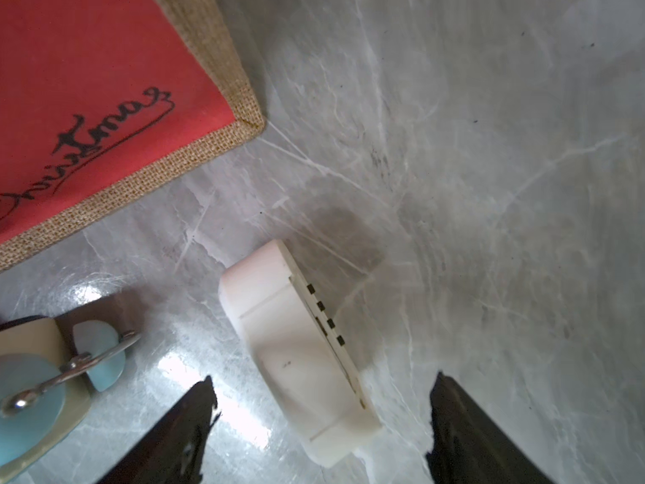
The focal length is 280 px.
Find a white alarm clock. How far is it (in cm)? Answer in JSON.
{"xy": [294, 351], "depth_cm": 11.2}
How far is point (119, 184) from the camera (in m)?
0.159
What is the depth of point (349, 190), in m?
0.167
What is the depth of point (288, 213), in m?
0.166
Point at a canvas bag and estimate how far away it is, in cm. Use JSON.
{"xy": [66, 93], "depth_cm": 9.0}
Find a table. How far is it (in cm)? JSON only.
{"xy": [526, 203], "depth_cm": 17.0}
